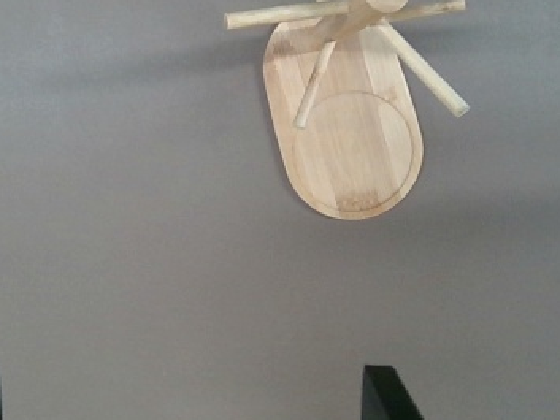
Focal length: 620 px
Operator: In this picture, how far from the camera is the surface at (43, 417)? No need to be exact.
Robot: 66 centimetres.
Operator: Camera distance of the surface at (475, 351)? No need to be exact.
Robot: 68 centimetres.
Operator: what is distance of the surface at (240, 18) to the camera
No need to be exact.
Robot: 34 centimetres.
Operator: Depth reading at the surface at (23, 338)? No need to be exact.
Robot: 65 centimetres.
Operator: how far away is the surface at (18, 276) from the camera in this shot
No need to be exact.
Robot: 63 centimetres.
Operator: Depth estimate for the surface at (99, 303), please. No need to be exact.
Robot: 64 centimetres.
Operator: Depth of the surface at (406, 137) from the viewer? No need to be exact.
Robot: 62 centimetres.
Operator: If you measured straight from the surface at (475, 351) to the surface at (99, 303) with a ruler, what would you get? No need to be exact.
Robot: 40 centimetres.
